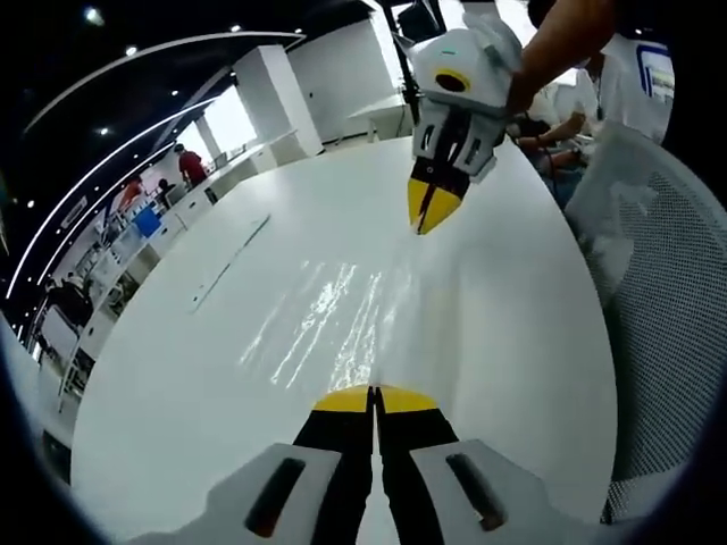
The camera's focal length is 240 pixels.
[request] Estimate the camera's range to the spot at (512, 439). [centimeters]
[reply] 12.0 centimetres.
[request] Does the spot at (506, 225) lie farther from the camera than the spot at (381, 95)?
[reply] No.
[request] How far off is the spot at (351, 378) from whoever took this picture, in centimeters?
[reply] 20.0 centimetres.
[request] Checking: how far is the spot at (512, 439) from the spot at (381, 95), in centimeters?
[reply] 513.3 centimetres.
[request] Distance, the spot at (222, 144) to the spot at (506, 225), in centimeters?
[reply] 677.1 centimetres.
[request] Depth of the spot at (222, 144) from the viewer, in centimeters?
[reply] 466.8 centimetres.
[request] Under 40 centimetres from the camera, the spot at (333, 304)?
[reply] Yes.
